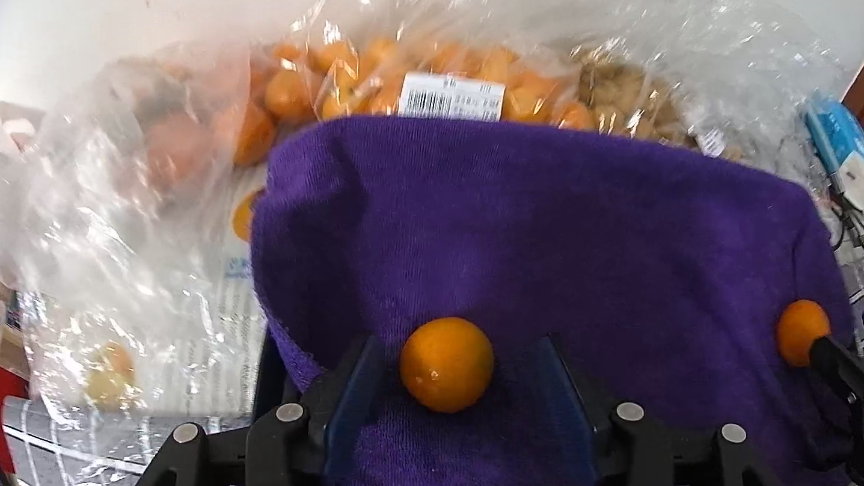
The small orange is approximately 3.4cm in width.
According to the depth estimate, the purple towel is 17.6cm from the camera.
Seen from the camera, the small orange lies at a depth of 11.9cm.
